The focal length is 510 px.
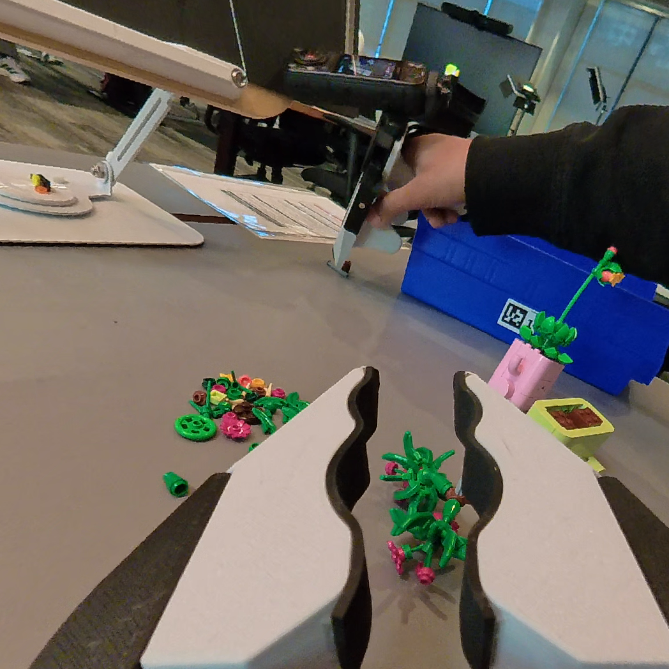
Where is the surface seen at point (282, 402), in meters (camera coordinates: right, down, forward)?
(-0.028, 0.042, 0.308)

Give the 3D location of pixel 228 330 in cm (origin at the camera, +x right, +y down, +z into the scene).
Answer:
(-6.9, 0.1, 37.9)

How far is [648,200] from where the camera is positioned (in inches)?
13.84

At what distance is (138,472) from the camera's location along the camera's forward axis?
23.2 cm

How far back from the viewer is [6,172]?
19.56 inches

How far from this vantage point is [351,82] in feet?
1.455

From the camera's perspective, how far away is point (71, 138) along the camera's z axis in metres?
3.509

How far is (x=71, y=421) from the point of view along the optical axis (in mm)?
252

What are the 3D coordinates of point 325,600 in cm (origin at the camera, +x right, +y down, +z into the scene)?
(-0.1, 3.7, 6.7)

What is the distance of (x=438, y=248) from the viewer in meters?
0.547

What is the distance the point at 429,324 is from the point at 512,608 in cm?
47.0

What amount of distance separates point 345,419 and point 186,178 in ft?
2.183

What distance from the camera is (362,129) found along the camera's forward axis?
93.66 inches

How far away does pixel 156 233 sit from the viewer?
0.493 meters
